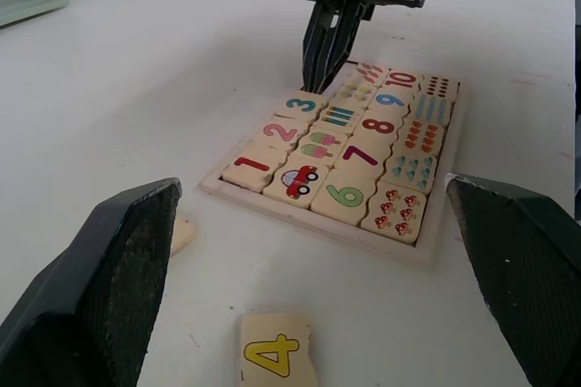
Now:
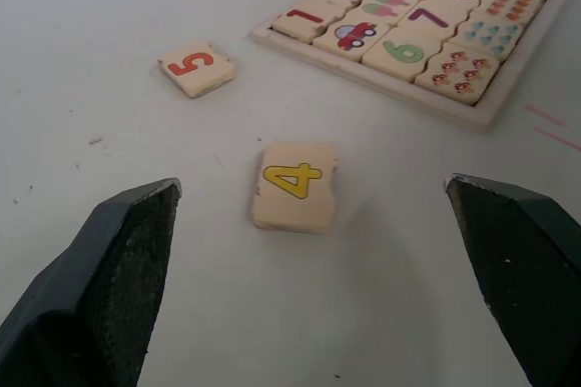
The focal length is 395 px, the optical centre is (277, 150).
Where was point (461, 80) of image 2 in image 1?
[399, 220]
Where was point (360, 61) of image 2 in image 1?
[309, 208]
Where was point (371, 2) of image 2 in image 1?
[307, 143]
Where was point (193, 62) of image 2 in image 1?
hidden
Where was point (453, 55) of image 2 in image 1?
[387, 194]
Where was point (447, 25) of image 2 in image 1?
[376, 162]
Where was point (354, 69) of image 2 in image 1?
[305, 218]
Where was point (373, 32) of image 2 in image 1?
[315, 176]
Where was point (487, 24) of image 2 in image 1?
[408, 158]
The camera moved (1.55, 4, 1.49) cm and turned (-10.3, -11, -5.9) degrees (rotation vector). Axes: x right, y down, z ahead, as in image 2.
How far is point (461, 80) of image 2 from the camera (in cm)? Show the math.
In image 1: (399, 220)
Lens distortion: small
With the camera's turn undone = (399, 220) rotated by (10.3, 11, 5.9) degrees = (480, 168)
Disparity in y = 168 - 80 = 88 px
Pixels from centre = 168 - 150 = 18 px
Depth = (focal length × move down - pixels from centre × move ahead) / disparity = (395 × 4 - 18 × 1.49) / 88 = (1580 - 26.82) / 88 = 1553.18 / 88 = 17.6 cm
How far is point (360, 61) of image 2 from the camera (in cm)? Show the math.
In image 1: (309, 208)
Lens distortion: small
With the camera's turn undone = (309, 208) rotated by (10.3, 11, 5.9) degrees = (384, 144)
Disparity in y = 144 - 61 = 83 px
Pixels from centre = 144 - 150 = -6 px
Depth = (focal length × move down - pixels from centre × move ahead) / disparity = (395 × 4 - (-6) × 1.49) / 83 = (1580 - (-8.94)) / 83 = 1588.94 / 83 = 19.1 cm
